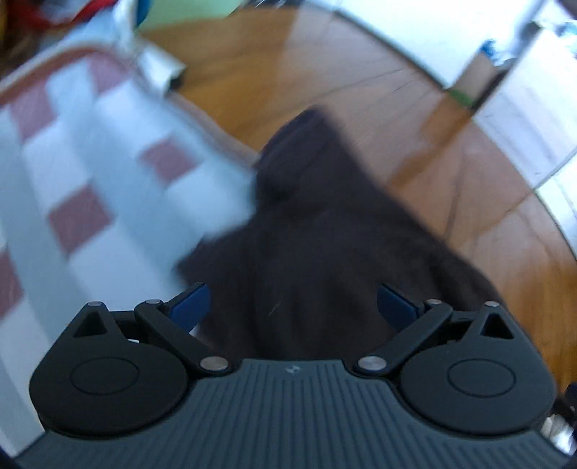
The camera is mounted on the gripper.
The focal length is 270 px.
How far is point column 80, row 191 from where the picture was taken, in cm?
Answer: 22.8 centimetres.
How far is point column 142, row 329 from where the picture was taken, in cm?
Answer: 8.0 centimetres.
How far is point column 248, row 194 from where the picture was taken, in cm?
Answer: 30.4 centimetres.
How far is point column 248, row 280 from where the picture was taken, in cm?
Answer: 24.2 centimetres.
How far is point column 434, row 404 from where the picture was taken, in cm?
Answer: 4.4 centimetres.
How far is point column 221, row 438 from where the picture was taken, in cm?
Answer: 4.1 centimetres.
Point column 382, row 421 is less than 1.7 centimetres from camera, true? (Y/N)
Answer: N.
